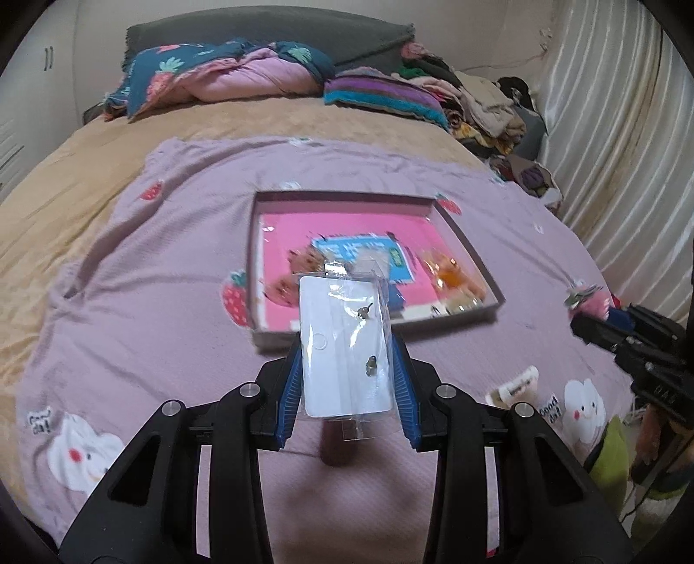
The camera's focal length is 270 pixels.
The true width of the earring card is 0.04 meters.
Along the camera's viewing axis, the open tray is 0.33 meters out.
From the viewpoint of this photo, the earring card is 0.11 meters away.
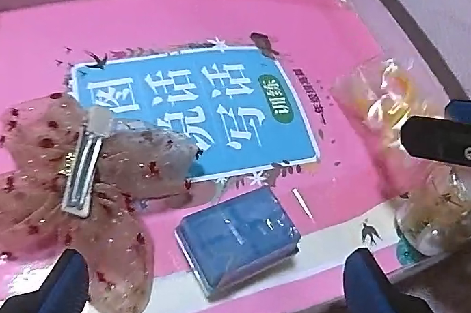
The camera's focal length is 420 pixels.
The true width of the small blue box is 0.05 meters.
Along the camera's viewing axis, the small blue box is 0.17 meters out.
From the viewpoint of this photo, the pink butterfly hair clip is 0.16 meters away.
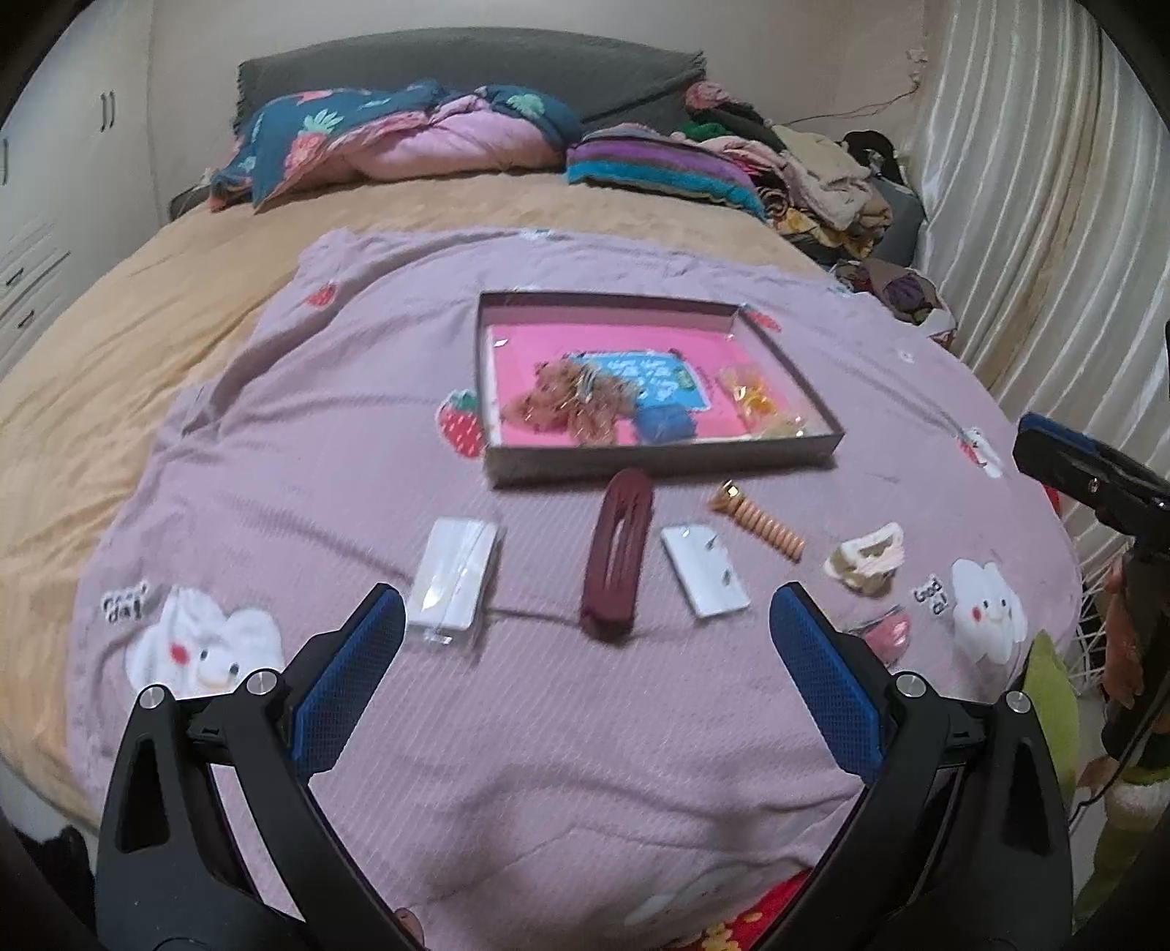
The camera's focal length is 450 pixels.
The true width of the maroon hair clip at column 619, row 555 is 0.03 meters.
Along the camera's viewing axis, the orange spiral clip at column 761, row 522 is 0.30 meters out.
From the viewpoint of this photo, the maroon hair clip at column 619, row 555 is 0.27 meters away.
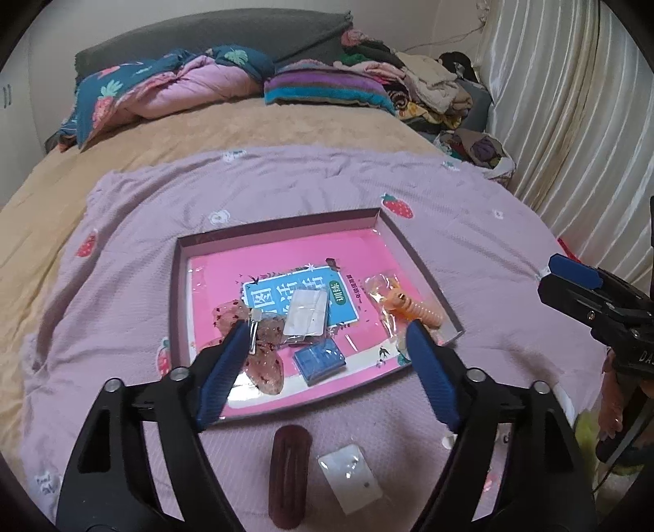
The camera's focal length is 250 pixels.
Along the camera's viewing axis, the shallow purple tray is 0.34 meters out.
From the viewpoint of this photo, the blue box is 0.23 meters away.
